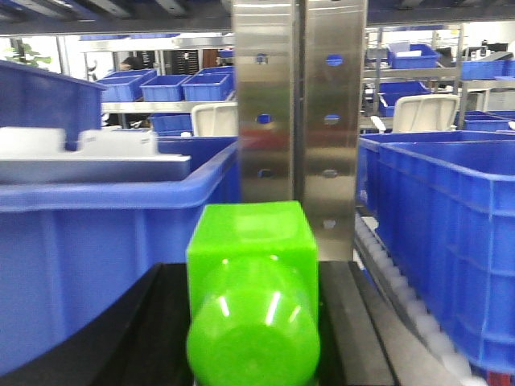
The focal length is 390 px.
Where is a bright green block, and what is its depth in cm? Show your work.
Position in the image: (251, 266)
Edge pixels: (188, 293), (318, 293)
Size in the image = 318 - 188 = 130 px
Real size ≈ 3.0 cm
Distance from the camera = focal length * real size / size in the image = 390 * 3.0 / 130 = 9.0 cm
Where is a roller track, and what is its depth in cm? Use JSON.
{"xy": [402, 290], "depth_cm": 48.2}
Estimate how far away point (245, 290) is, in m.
0.081
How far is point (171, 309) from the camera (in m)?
0.091
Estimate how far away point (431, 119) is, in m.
2.534
